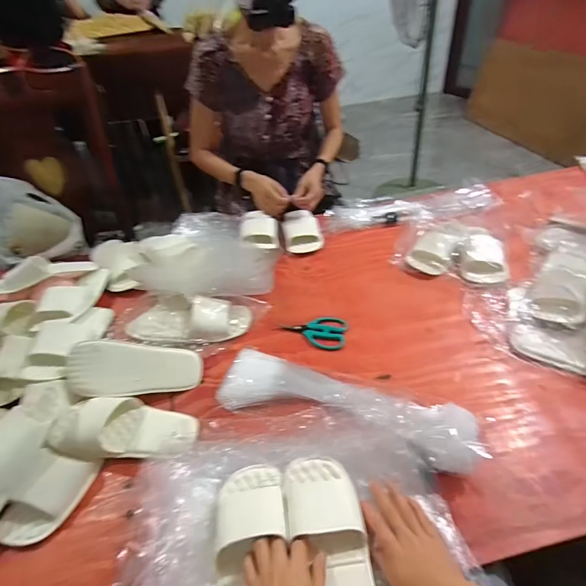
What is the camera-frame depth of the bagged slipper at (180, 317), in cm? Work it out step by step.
Opposite edges: (125, 325), (251, 324)
True size parallel to the image plane ≈ 26.8 cm
Size in the image = sqrt((251 - 125)^2 + (325 - 324)^2) = 126 px
Focal length ≈ 370 px
Depth = focal length * true size / size in the image = 370 * 26.8 / 126 = 78.7 cm
